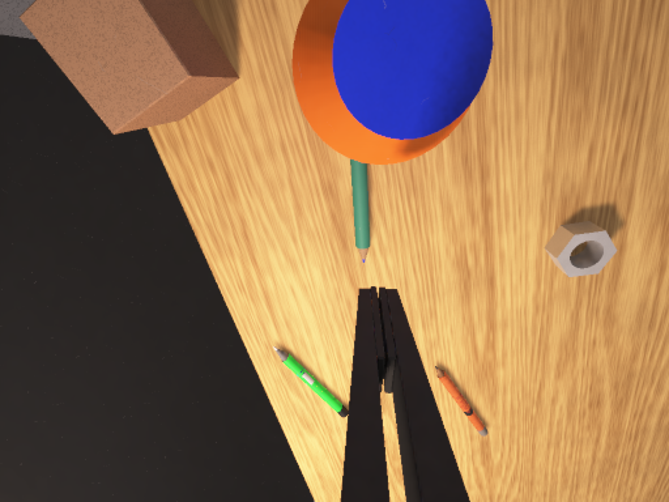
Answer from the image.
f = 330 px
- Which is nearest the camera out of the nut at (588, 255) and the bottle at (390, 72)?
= bottle
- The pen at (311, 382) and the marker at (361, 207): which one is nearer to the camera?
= marker
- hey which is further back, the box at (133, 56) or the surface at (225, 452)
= surface at (225, 452)
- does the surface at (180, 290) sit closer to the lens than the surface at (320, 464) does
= no
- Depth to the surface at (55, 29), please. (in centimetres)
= 16.3
